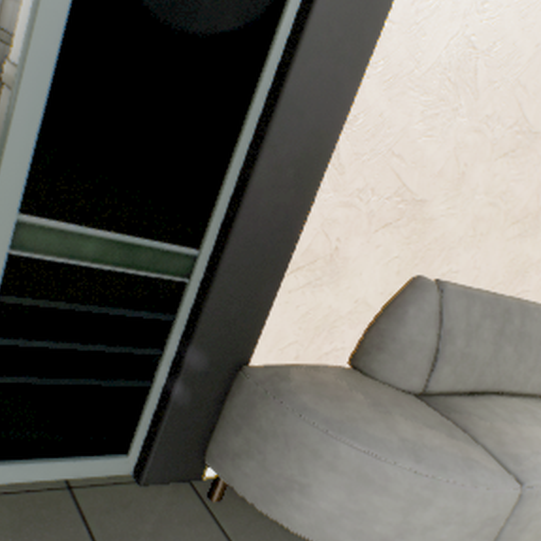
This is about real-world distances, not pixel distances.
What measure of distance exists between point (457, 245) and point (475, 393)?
765 mm

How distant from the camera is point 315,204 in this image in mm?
2284

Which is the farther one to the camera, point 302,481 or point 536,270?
point 536,270

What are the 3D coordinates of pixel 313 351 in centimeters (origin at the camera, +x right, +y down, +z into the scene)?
(19, 37, 261)

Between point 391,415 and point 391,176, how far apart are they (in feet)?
3.10

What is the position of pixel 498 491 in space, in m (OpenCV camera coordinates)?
(0.85, 0.82, 2.14)

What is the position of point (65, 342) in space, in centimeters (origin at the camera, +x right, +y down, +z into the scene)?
(-68, 25, 203)

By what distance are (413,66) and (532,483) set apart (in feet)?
5.42

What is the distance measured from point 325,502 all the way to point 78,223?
4.13ft

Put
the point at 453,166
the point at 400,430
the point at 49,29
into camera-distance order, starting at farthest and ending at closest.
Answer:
the point at 453,166 > the point at 400,430 > the point at 49,29

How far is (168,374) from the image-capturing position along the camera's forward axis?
228 centimetres

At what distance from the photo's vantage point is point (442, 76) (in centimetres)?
237

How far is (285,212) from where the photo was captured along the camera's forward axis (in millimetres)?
2185

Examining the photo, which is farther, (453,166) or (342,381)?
(453,166)

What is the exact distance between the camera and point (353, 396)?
2.28 m

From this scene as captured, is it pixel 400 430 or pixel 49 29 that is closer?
pixel 49 29

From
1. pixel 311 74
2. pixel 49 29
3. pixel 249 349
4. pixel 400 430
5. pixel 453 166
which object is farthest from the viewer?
pixel 453 166

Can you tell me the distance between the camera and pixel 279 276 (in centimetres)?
229

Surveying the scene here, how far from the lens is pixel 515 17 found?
2455 mm

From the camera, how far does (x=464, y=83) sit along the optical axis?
2.45 meters

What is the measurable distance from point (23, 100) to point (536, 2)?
2.00 meters

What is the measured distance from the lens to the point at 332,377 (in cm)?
241

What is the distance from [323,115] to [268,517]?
1.60 meters
